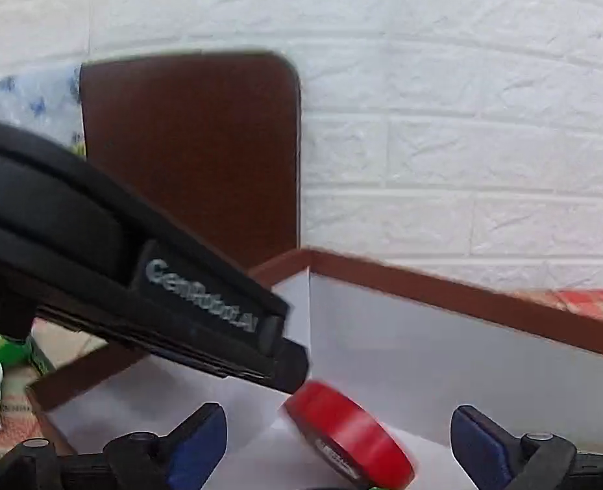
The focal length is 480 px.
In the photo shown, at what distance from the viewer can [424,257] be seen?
0.492 meters

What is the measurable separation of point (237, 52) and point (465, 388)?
0.340 m

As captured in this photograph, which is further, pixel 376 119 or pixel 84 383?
pixel 376 119

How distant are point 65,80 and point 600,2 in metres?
0.557

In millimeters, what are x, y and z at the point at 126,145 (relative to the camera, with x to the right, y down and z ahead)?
(-163, -95, 425)

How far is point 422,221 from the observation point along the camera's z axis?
0.481m

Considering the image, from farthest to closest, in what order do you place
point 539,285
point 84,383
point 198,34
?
point 539,285
point 198,34
point 84,383

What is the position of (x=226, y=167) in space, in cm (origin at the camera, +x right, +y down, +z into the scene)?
(-7.0, -7.1, 43.8)

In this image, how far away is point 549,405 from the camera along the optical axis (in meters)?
0.204

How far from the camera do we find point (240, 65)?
416 millimetres

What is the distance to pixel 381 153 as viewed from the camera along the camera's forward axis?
1.504 feet

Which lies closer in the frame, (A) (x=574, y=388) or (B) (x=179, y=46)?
(A) (x=574, y=388)

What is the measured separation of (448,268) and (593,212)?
0.623ft

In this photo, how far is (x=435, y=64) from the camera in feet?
1.418

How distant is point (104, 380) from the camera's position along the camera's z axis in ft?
0.613

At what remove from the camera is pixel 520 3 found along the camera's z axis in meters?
0.408

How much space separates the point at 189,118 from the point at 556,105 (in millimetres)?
365

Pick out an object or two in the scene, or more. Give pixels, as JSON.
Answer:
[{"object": "red tape roll", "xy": [351, 438]}]
